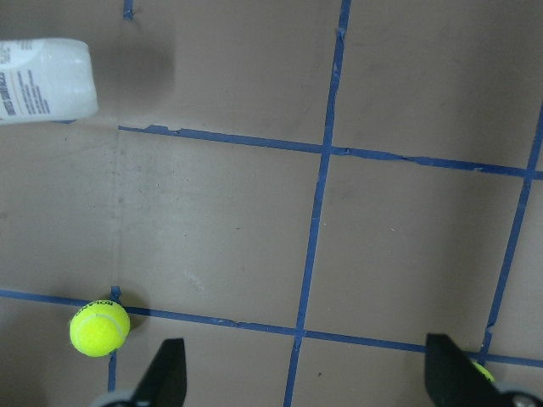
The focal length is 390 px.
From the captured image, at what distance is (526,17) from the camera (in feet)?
1.39

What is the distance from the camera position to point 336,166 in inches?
18.36

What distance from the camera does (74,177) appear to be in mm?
487

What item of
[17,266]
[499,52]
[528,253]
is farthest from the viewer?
[17,266]

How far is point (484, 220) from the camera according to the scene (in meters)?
0.47

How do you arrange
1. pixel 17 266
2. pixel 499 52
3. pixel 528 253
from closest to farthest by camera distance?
1. pixel 499 52
2. pixel 528 253
3. pixel 17 266

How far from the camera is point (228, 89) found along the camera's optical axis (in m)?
0.46

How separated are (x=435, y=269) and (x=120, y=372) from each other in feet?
1.45

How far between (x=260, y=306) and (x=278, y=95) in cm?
26.6

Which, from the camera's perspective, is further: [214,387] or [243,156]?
[214,387]

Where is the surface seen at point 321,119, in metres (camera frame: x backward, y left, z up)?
(-0.456, -0.053, 0.095)

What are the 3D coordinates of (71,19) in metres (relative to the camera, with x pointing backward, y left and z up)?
(-0.450, 0.236, 0.209)

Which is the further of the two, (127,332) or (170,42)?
(127,332)

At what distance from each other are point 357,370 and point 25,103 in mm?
498

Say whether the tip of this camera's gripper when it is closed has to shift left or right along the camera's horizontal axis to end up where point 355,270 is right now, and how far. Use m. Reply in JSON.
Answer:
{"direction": "right", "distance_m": 0.088}

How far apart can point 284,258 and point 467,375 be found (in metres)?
0.38

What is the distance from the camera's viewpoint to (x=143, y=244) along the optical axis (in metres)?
0.50

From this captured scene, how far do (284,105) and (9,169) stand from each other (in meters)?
0.35

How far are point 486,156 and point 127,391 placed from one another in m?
0.56

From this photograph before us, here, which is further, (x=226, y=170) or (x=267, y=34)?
(x=226, y=170)

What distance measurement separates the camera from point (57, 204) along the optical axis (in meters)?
0.49

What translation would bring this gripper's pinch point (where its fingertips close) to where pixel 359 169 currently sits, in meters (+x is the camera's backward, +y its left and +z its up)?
(-0.306, -0.087, 0.098)

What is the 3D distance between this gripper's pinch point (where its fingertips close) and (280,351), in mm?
385

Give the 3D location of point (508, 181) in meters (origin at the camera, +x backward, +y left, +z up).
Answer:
(-0.459, -0.272, 0.022)

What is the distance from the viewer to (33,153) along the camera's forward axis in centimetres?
48.4

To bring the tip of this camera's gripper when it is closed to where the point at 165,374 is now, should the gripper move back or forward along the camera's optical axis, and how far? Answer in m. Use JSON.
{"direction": "back", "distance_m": 0.039}

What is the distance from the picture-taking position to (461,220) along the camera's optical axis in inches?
18.56
